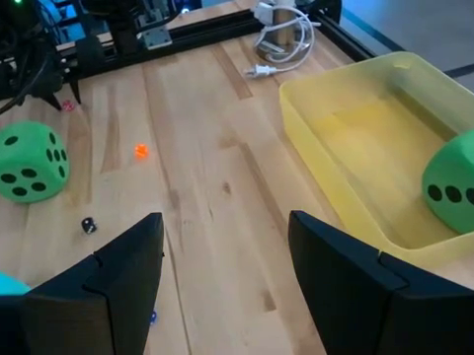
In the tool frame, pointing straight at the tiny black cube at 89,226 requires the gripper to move down.
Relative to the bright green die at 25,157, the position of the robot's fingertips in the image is lower.
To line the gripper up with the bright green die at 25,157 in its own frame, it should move 22.3 cm left and 5.7 cm down.
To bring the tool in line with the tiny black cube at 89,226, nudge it left.
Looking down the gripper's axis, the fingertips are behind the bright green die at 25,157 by 26.7 cm.
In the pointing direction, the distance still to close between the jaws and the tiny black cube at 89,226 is 24.0 cm.
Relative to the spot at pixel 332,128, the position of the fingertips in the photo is lower.
